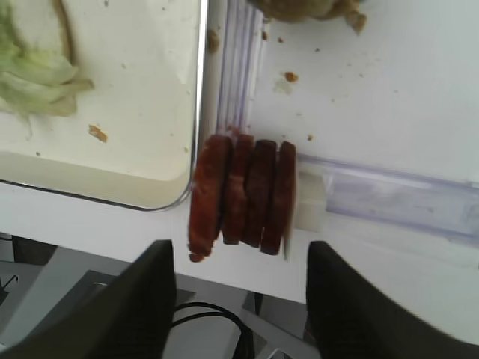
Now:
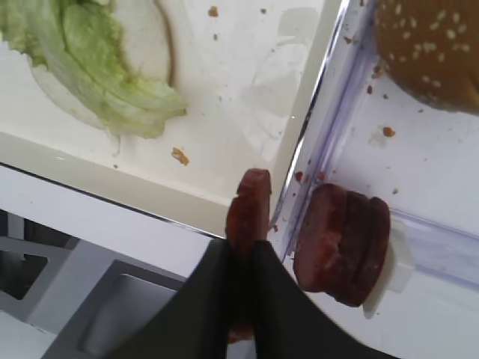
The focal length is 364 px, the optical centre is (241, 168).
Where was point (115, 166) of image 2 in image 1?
[38, 153]
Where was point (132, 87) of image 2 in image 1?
[25, 61]
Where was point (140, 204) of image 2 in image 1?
[60, 186]
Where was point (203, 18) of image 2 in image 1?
out of view
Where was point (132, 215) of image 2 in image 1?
[64, 204]
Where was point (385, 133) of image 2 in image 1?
[288, 79]
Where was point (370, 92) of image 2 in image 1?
[265, 38]
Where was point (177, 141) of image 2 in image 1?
[92, 118]
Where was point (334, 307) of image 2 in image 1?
[277, 269]
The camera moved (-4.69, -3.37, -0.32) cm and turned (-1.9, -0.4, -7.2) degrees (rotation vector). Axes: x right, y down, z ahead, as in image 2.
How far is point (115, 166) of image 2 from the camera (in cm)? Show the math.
Same point in image 1: (38, 153)
Lens distortion: small
Without the rotation = (38, 153) rotated by (1.9, 0.4, 7.2) degrees = (45, 116)
Parallax in x = 45 − 115 = -70 px
Pixels from centre = 45 − 241 = -196 px
Depth = (focal length × move right − pixels from centre × move ahead) / parallax = (364 × (-4.69) − (-196) × (-0.32)) / (-70) = (-1707.16 − 62.72) / (-70) = -1769.88 / (-70) = 25.3 cm
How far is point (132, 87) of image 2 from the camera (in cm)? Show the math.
Same point in image 1: (25, 61)
Lens distortion: small
Without the rotation = (25, 61) rotated by (1.9, 0.4, 7.2) degrees = (42, 22)
Parallax in x = 42 − 132 = -90 px
Pixels from centre = 42 − 241 = -199 px
Depth = (focal length × move right − pixels from centre × move ahead) / parallax = (364 × (-4.69) − (-199) × (-0.32)) / (-90) = (-1707.16 − 63.68) / (-90) = -1770.84 / (-90) = 19.7 cm
